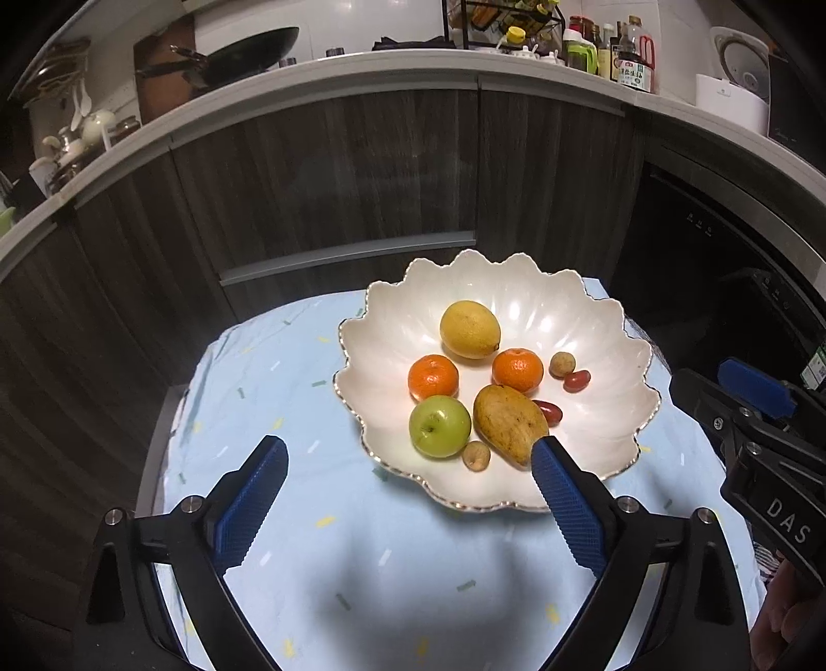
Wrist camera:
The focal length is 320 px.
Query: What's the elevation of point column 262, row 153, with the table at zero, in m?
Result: It's 0.18 metres up.
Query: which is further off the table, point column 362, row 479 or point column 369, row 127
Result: Point column 369, row 127 is higher.
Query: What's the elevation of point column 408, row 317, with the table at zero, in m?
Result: It's 0.03 metres up.
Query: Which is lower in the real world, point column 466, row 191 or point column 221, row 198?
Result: It's point column 466, row 191.
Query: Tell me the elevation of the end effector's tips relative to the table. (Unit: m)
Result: The tips are 0.13 metres up.
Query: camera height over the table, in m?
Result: It's 0.25 metres up.
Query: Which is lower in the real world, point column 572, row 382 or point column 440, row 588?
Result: It's point column 440, row 588.
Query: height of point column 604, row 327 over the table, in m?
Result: It's 0.06 metres up.
